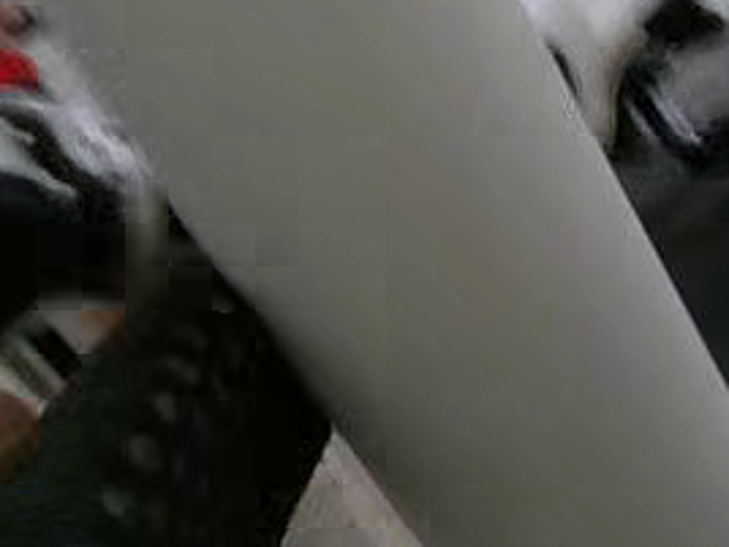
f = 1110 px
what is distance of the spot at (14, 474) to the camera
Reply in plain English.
From where the picture was taken, the spot at (14, 474) is about 70 millimeters away.
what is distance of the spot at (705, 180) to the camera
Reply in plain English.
From where the picture was taken, the spot at (705, 180) is about 448 millimeters away.
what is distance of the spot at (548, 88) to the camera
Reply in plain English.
From where the picture was taken, the spot at (548, 88) is about 80 millimeters away.
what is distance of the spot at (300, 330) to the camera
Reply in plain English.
From where the picture was taken, the spot at (300, 330) is about 80 millimeters away.
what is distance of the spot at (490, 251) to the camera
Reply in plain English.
From where the picture was taken, the spot at (490, 251) is about 74 millimeters away.
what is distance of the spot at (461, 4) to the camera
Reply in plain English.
From where the picture was taken, the spot at (461, 4) is about 74 millimeters away.
